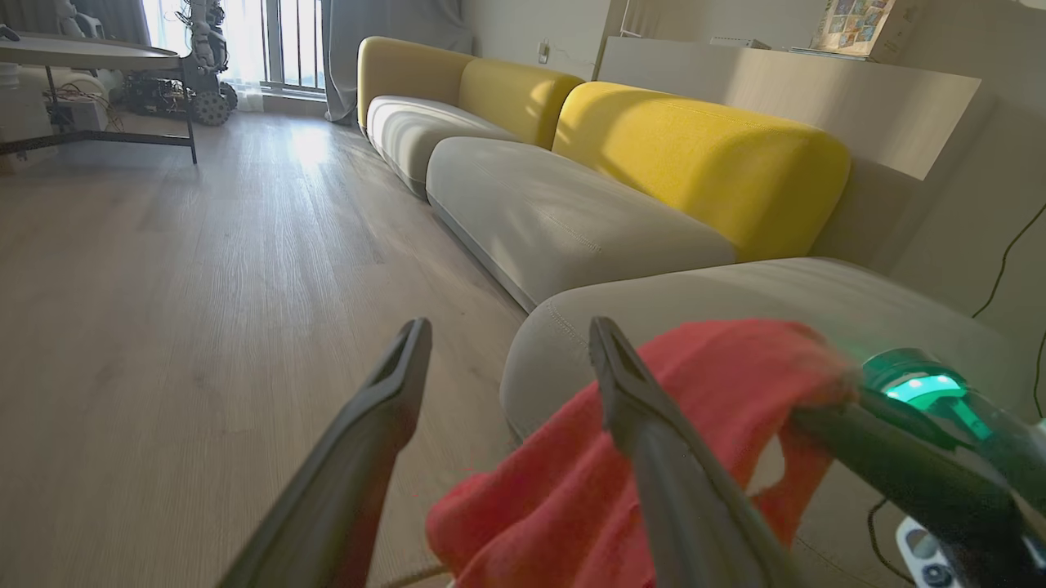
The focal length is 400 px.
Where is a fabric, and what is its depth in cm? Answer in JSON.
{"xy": [742, 168], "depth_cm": 110.3}
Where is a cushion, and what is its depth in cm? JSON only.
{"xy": [412, 123], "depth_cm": 184.7}
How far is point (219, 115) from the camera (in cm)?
244.6
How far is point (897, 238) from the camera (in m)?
1.111
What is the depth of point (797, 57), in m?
1.218
